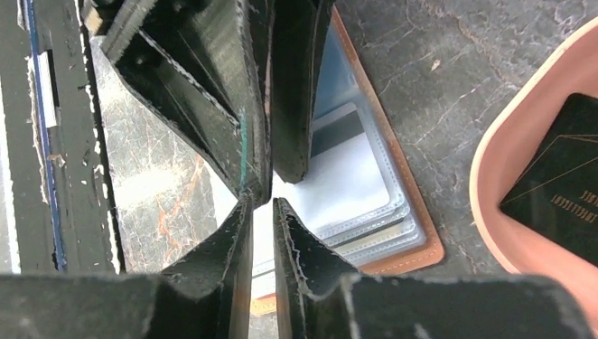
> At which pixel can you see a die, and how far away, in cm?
No die visible.
> distance the spot at pixel 254,282 and the spot at pixel 259,332
Report lengths in cm.
4.1cm.
> Do you have the tray in sight? Write 1 for yes and 0 for no.
1
